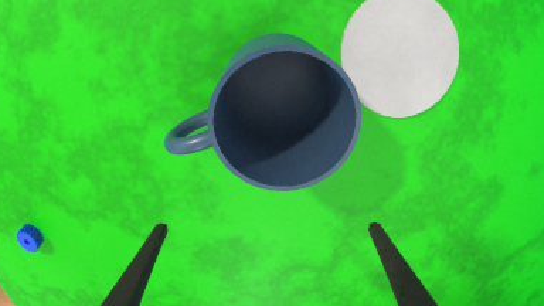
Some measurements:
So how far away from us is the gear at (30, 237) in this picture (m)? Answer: 0.272 metres.
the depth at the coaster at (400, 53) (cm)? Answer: 22.7 centimetres.
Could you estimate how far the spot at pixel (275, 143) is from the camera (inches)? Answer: 9.4 inches.
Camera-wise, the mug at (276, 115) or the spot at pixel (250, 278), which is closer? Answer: The mug at (276, 115).
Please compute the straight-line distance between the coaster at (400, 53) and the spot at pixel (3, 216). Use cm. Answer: 40.9 centimetres.
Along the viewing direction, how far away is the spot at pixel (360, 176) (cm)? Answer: 27.2 centimetres.
